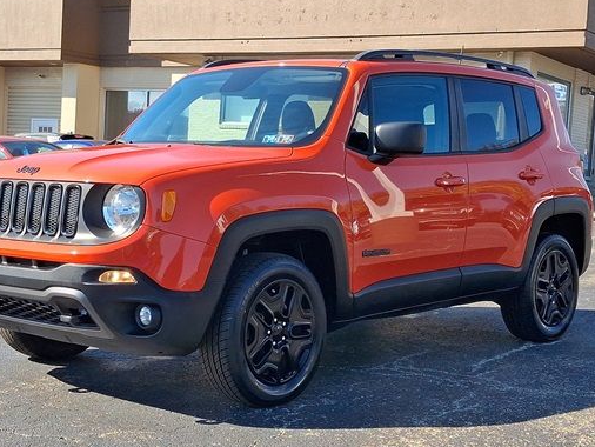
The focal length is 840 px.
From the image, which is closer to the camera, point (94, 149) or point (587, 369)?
point (94, 149)

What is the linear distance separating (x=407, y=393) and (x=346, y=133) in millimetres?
1601

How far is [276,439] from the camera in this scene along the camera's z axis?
4175 mm

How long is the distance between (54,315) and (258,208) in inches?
46.1

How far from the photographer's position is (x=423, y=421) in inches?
180

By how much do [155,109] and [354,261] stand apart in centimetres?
186

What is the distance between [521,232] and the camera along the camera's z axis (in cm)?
623

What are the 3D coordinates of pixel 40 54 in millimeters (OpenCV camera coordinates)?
(-7886, -5181, 25636)

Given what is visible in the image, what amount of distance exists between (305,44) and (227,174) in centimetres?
1692

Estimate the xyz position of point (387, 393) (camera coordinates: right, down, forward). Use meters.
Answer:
(0.54, 1.02, 5.06)

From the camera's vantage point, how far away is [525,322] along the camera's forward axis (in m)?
6.54

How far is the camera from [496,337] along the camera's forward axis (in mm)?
6910

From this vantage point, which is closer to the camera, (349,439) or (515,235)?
(349,439)

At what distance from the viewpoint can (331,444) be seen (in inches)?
164

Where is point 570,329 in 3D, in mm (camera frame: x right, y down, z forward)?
(2340, 912, 7295)

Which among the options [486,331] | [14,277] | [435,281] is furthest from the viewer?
[486,331]

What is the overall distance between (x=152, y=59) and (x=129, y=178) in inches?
891

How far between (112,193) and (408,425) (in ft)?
6.48

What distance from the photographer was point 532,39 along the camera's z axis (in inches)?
723

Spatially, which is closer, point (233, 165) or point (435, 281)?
point (233, 165)

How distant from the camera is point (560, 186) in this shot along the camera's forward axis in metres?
6.68

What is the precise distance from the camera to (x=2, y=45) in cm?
2623

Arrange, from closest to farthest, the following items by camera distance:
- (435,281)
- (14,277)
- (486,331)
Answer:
(14,277) → (435,281) → (486,331)
